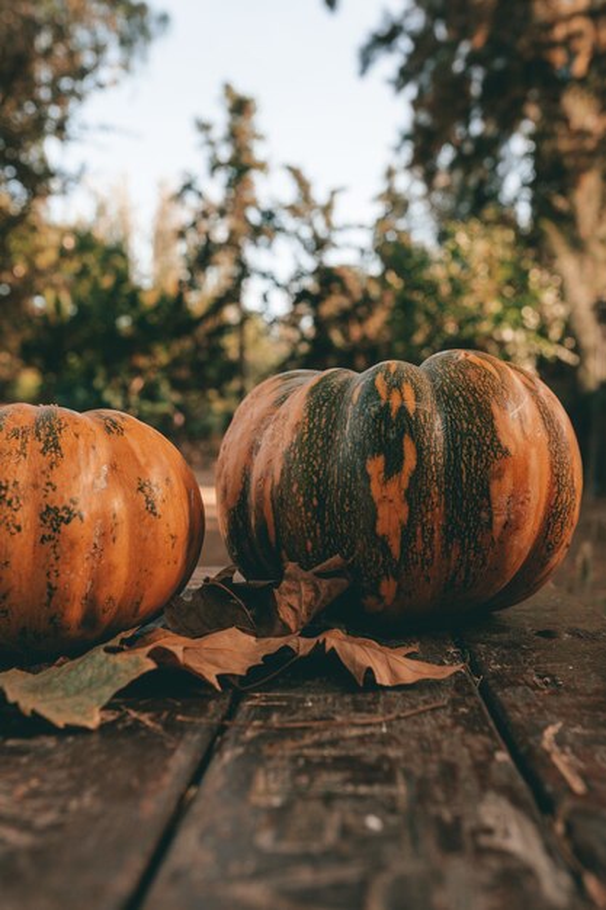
In the real world, the longest dimension of the pumpkin at (406, 481) is about 25 cm.
